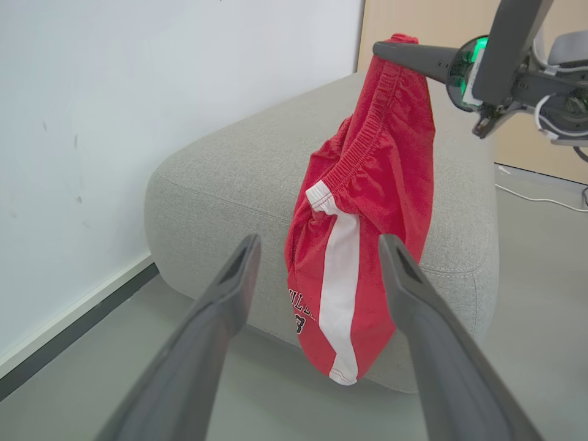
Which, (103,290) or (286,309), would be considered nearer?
(286,309)

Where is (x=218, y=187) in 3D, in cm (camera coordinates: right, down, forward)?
(-10.8, -4.7, 44.1)

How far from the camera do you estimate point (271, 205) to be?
41.1 cm

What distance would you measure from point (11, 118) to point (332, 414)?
646 mm

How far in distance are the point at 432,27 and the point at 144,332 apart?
1.35m

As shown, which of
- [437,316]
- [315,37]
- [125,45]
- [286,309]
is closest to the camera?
[437,316]

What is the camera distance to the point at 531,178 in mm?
1146

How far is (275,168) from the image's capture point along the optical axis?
0.45m

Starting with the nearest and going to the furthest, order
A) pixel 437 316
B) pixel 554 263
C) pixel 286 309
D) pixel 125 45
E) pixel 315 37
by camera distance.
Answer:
1. pixel 437 316
2. pixel 286 309
3. pixel 125 45
4. pixel 554 263
5. pixel 315 37

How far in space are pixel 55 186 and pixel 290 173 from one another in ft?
1.22

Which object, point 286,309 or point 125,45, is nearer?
point 286,309

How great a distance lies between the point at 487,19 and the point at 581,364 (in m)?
1.12

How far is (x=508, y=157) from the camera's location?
3.914 feet

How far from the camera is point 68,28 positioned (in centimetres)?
43.8

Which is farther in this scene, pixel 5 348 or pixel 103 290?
pixel 103 290

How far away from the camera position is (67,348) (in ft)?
1.82

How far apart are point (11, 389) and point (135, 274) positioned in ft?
0.88

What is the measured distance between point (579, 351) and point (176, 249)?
824 mm

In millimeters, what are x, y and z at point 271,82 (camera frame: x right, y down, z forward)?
(-64, -411, 903)

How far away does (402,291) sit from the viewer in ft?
0.32

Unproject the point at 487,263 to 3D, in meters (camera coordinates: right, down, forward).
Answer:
(0.246, 0.054, 0.353)

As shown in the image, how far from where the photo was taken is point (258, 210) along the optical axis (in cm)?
41.3

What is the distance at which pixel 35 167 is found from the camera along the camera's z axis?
0.45 meters
